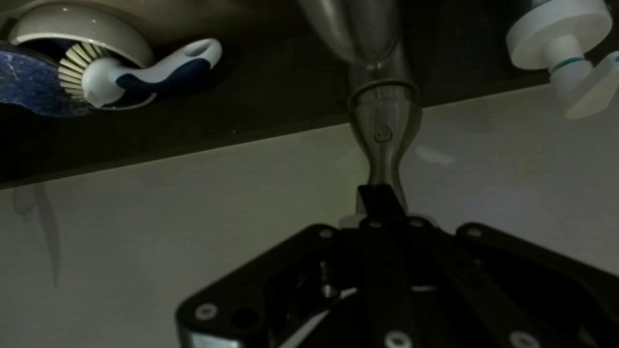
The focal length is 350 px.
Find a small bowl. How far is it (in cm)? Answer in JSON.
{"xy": [74, 22], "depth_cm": 32.0}
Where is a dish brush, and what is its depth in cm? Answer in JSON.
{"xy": [95, 78], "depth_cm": 34.6}
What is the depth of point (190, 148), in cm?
41.5
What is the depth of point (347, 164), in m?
0.359
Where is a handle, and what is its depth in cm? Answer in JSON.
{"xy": [181, 69], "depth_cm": 34.9}
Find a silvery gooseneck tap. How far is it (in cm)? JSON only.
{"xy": [355, 24], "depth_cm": 11.6}
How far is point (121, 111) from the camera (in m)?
0.444
